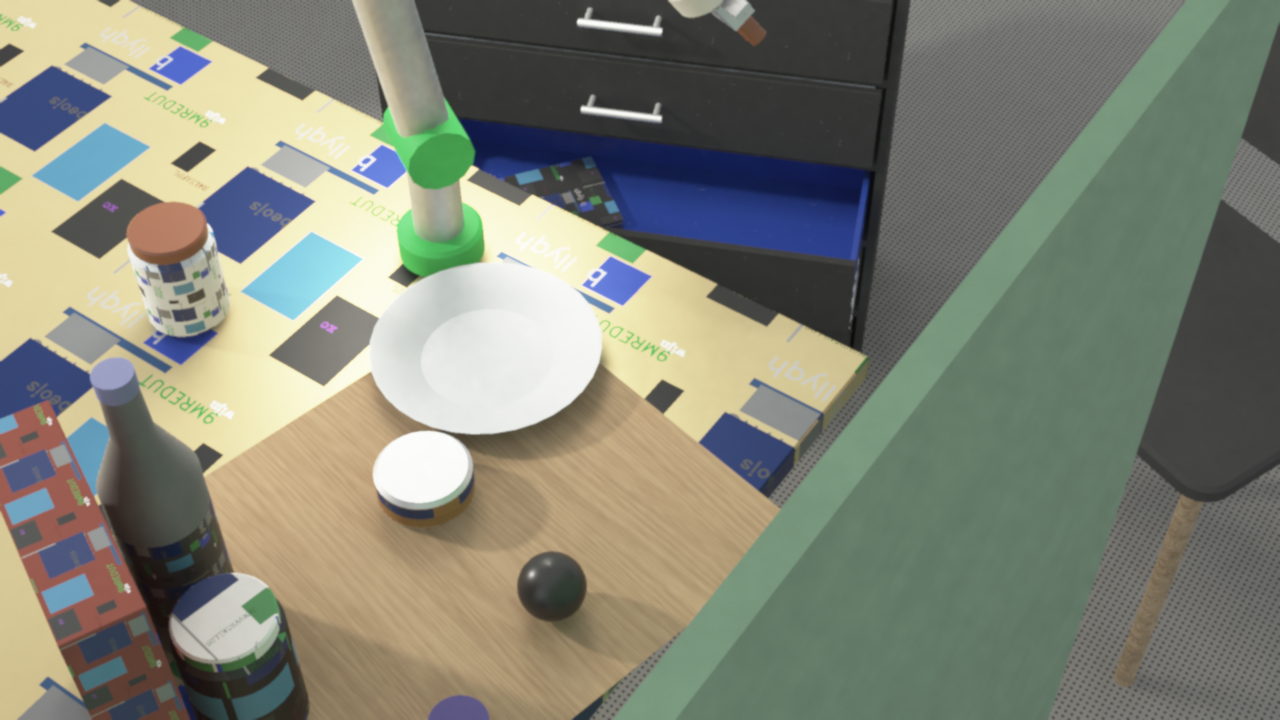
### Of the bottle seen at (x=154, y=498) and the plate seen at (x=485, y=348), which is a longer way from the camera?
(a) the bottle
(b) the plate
b

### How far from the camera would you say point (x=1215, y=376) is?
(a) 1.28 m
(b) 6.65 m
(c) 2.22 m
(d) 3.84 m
c

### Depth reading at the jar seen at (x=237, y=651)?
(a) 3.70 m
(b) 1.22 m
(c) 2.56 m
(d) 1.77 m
b

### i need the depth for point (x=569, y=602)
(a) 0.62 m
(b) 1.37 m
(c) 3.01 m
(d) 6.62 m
b

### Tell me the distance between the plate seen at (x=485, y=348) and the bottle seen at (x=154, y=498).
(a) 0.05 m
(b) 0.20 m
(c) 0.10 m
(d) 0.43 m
d

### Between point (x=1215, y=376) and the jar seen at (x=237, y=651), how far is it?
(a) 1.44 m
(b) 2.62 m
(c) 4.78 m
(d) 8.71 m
a

